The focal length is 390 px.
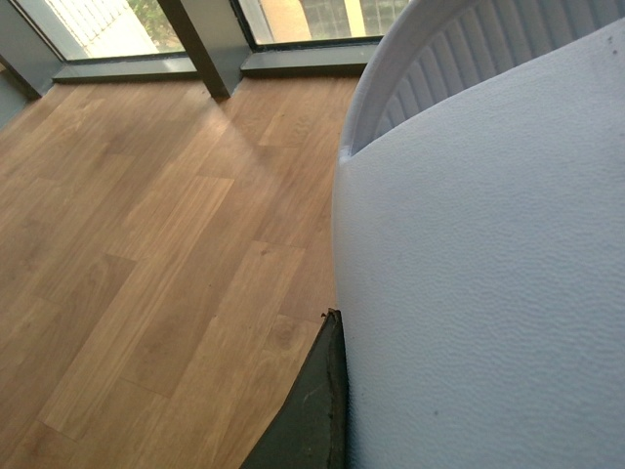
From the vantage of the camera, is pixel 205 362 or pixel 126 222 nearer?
pixel 205 362

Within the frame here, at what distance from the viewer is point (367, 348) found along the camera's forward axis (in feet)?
0.246

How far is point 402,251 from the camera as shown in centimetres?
6.9

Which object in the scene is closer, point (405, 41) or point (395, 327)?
point (395, 327)

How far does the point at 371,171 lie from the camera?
0.079 meters

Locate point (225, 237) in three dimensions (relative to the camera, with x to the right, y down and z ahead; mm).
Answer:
(-196, -3, 872)

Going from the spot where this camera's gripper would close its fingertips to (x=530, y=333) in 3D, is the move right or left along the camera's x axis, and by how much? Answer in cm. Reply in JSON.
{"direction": "right", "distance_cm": 2.3}

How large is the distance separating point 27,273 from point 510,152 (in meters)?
1.231

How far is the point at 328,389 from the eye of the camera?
0.068m

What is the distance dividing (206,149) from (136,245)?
1.103ft

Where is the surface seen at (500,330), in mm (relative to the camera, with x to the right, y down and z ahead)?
(28, 14, 58)

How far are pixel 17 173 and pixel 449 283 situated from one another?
166.3cm

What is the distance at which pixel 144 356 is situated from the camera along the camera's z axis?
29.68 inches

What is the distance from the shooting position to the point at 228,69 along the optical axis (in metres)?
1.199

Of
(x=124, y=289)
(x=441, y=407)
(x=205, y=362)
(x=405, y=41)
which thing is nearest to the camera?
(x=441, y=407)

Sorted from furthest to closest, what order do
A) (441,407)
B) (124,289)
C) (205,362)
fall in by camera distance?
(124,289)
(205,362)
(441,407)

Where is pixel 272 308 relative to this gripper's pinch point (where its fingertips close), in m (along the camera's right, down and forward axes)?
(-0.082, 0.107, 0.621)

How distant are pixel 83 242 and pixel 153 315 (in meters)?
0.372

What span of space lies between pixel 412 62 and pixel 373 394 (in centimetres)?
7.7

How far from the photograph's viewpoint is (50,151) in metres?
1.366

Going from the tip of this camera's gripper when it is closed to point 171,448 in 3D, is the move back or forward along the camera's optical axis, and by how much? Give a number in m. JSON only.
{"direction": "forward", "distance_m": 0.521}

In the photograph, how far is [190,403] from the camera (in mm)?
661

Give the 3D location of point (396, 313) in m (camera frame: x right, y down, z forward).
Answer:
(0.015, 0.013, 0.069)

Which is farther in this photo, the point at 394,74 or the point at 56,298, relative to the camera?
the point at 56,298

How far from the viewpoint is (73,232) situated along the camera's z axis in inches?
41.36

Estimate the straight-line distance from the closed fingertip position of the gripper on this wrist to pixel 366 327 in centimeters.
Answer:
2.8
